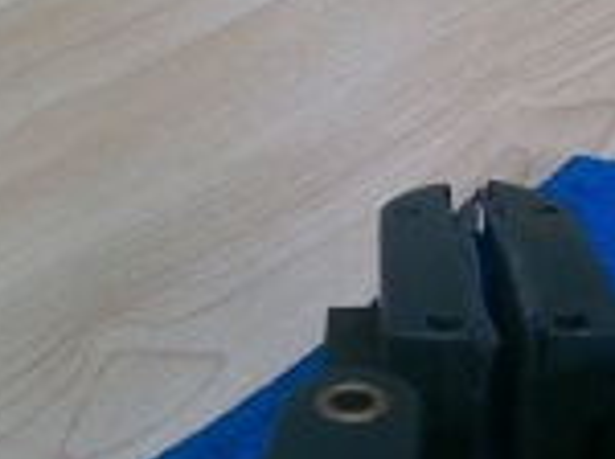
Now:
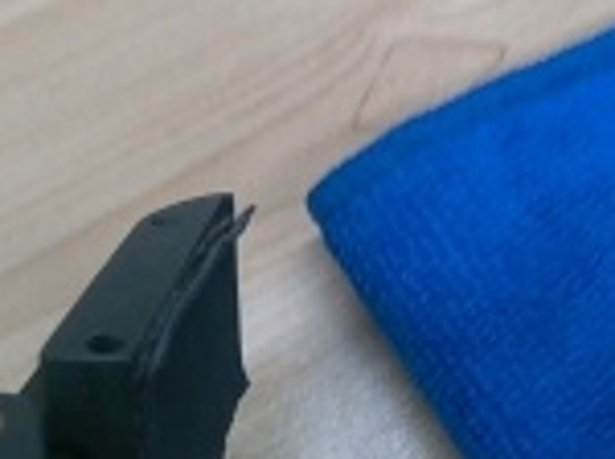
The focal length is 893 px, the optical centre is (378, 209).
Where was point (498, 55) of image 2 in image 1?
[217, 365]
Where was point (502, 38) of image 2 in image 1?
[223, 345]
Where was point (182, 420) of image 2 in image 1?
on the gripper
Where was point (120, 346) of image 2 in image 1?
on the gripper
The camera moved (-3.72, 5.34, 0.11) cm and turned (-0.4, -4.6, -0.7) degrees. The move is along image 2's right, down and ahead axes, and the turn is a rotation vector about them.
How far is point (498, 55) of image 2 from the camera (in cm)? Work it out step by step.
Same point in image 1: (217, 365)
Lens distortion: small
Corrected for the turn = (217, 365) rotated by (0.4, 4.6, 0.7) degrees = (288, 355)
Shift in y = 355 − 55 = 300 px
Pixels from centre = 355 − 209 = 146 px
Depth = (focal length × move down − pixels from centre × move ahead) / shift = (893 × 5.34 − 146 × 0.11) / 300 = (4768.62 − 16.06) / 300 = 4752.56 / 300 = 15.8 cm
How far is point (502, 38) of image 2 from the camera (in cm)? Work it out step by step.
Same point in image 1: (223, 345)
Lens distortion: small
Corrected for the turn = (223, 345) rotated by (0.4, 4.6, 0.7) degrees = (295, 336)
Shift in y = 336 − 38 = 298 px
Pixels from centre = 336 − 209 = 127 px
Depth = (focal length × move down − pixels from centre × move ahead) / shift = (893 × 5.34 − 127 × 0.11) / 298 = (4768.62 − 13.97) / 298 = 4754.65 / 298 = 16.0 cm
